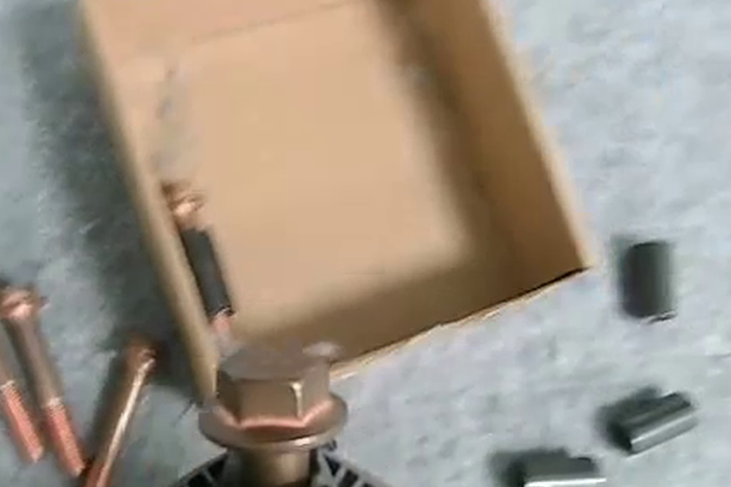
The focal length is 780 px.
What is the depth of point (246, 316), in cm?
32.2
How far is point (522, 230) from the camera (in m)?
0.33
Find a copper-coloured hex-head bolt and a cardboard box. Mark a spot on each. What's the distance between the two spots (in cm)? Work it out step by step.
Copper-coloured hex-head bolt: at (16, 304), depth: about 29.2 cm
Cardboard box: at (374, 166), depth: about 34.3 cm
Offset across the image: about 15.3 cm
Depth offset = 34.3 - 29.2 = 5.1 cm
Distance = sqrt(offset across the image^2 + depth offset^2) = sqrt(15.3^2 + 5.1^2) = 16.1 cm
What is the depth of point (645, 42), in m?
0.38
